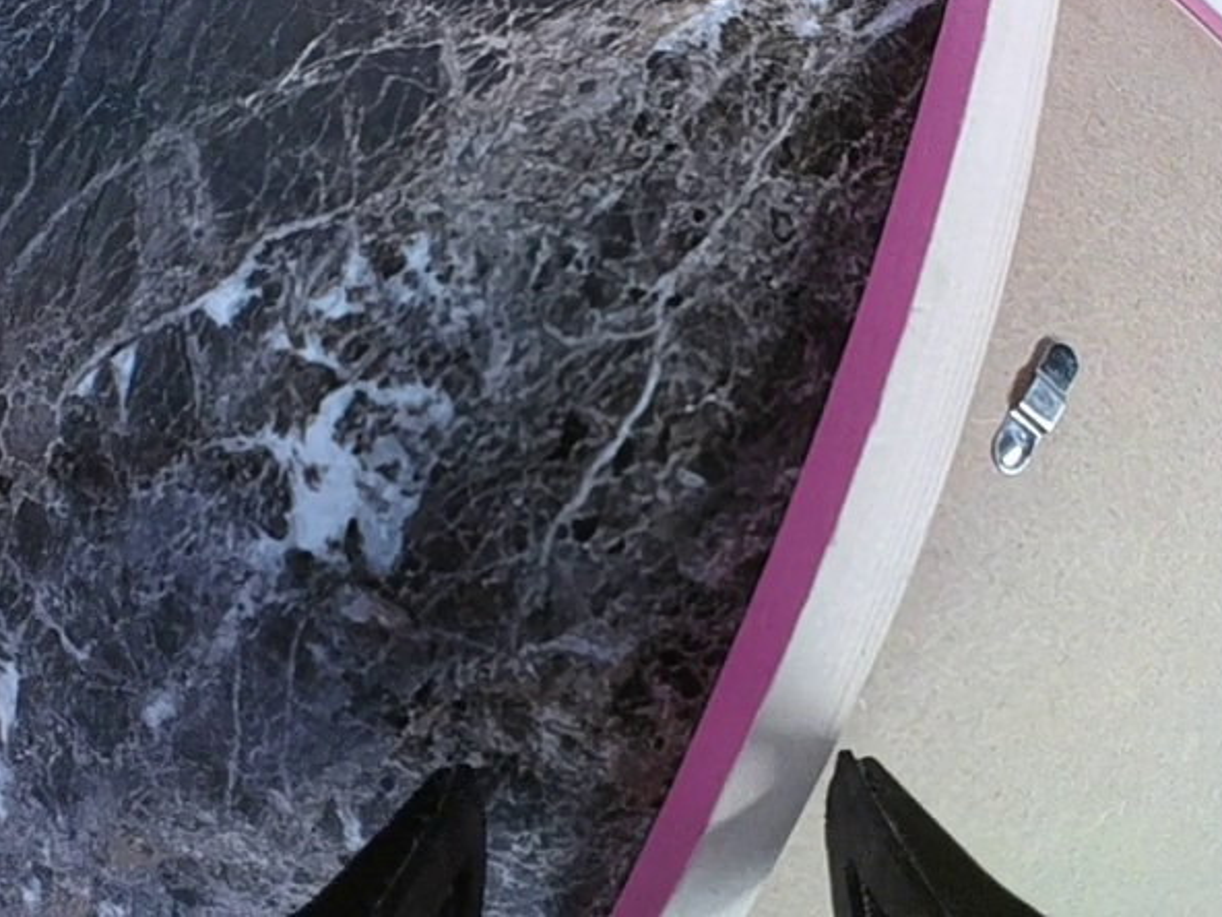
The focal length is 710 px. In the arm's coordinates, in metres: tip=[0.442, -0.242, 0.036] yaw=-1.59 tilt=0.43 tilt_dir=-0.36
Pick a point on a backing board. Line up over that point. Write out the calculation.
Backing board: pixel (1154, 548)
Where the gripper would land: (640, 747)
Error right in the picture ≈ 0.096 m
Error up in the picture ≈ 0.029 m
Picture right, in the arm's axes = (cos(yaw), sin(yaw)) = (cos(-1.59), sin(-1.59)) = (-0.019, -1.000)
Picture up, in the arm's axes = (-sin(yaw), cos(yaw)) = (1.000, -0.019)
Move = error right * picture right + error up * picture up = 0.096 * (-0.019, -1.000) + 0.029 * (1.000, -0.019) = (0.027, -0.097) m
Target = tip + move = (0.442, -0.242) + (0.027, -0.097) = (0.469, -0.339) m
Length of the move = sqrt(0.027^2 + (-0.097)^2) = 0.101 m
Lined up to begin with (within 0.02 m)? 0.101 >= 0.02, so no
